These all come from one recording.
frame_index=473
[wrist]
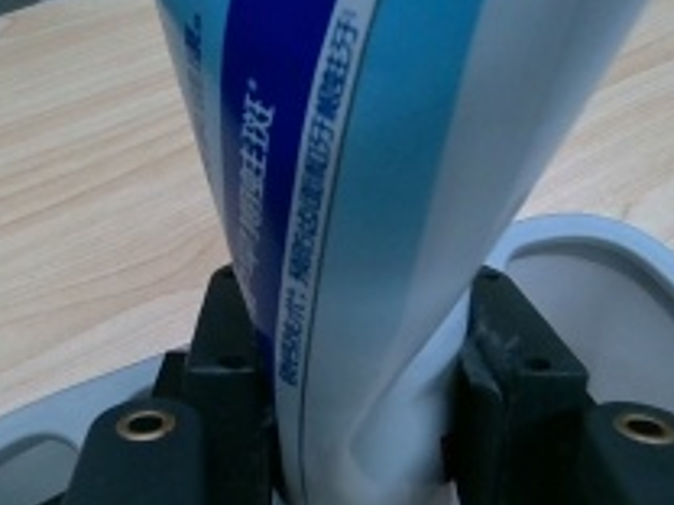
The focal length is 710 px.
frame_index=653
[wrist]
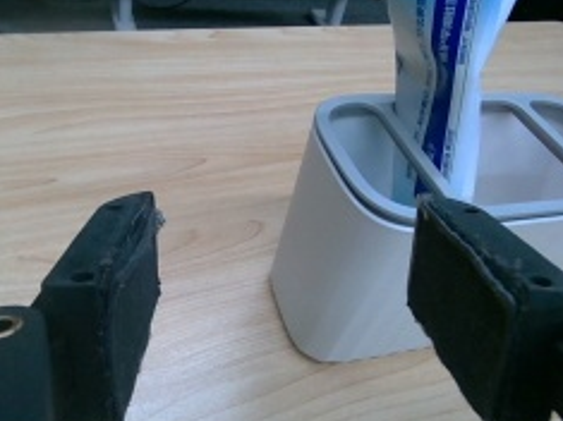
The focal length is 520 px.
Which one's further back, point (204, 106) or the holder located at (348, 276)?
Point (204, 106).
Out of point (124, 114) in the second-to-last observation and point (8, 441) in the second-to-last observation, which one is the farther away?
Point (124, 114) in the second-to-last observation.
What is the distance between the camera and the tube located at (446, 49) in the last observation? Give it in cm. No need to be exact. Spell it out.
Nineteen centimetres.
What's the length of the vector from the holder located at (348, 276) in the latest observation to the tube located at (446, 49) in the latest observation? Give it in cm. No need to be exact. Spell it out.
Nine centimetres.
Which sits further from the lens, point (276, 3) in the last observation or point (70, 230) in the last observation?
Point (276, 3) in the last observation.
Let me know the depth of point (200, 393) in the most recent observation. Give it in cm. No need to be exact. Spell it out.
Twenty-four centimetres.
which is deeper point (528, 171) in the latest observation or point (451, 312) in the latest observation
Point (528, 171) in the latest observation.
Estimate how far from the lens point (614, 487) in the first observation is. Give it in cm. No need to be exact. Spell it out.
Six centimetres.
